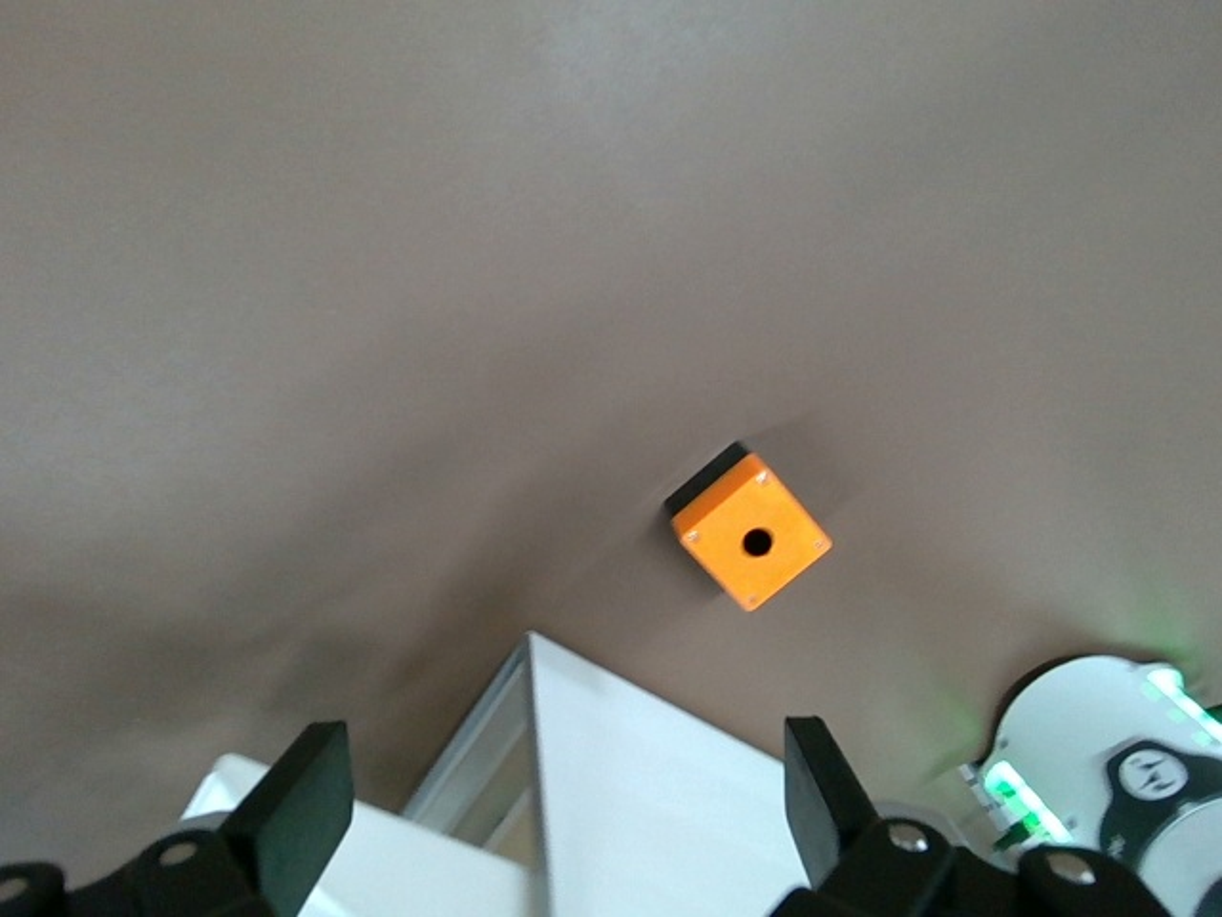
Measure the width of the orange box at 736,516 from the image.
A. 9.8 centimeters
B. 2.2 centimeters
C. 4.7 centimeters
D. 20.7 centimeters
A
Depth estimate for the orange box at 736,516, please.
A. 91.0 centimeters
B. 48.0 centimeters
C. 172.8 centimeters
B
